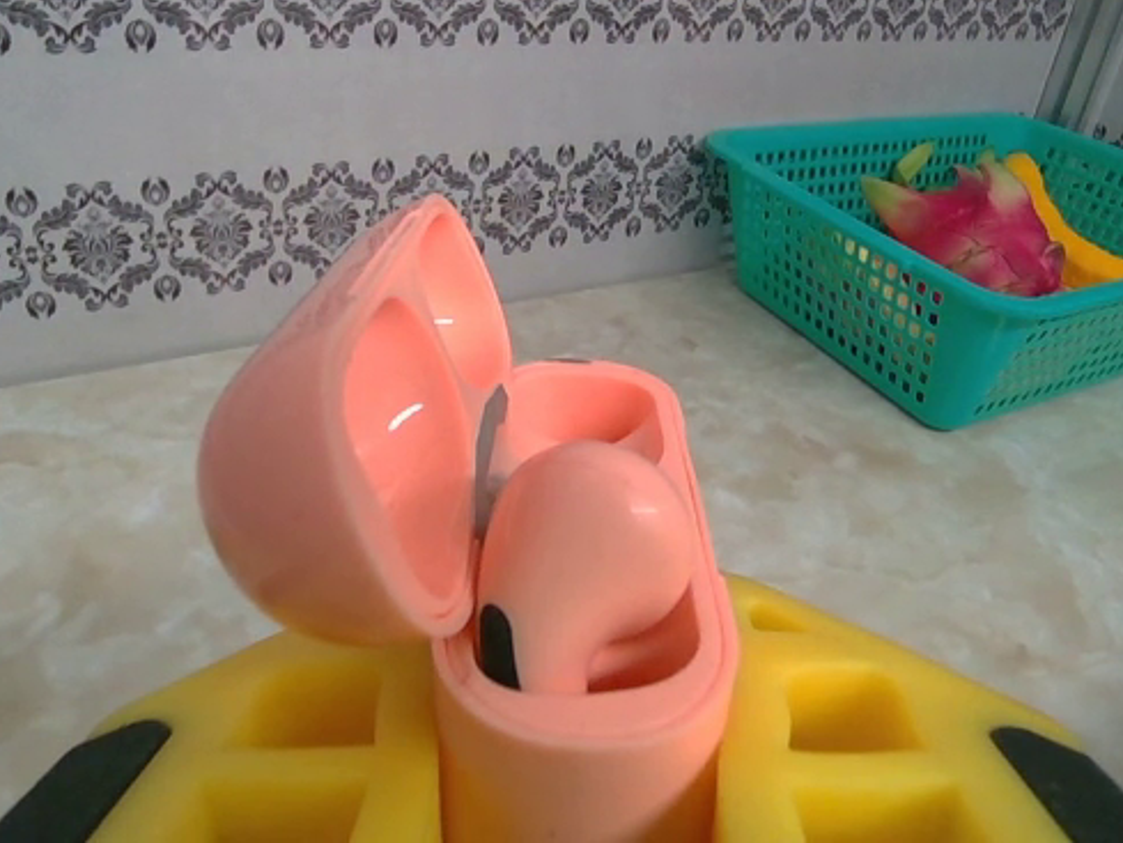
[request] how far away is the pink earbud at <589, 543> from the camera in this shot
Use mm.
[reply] Around 60 mm
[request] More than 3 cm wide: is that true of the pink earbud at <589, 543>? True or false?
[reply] False
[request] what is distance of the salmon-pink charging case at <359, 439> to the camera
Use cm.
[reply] Around 6.0 cm
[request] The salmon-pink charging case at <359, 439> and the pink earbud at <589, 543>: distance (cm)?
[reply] Around 1.7 cm
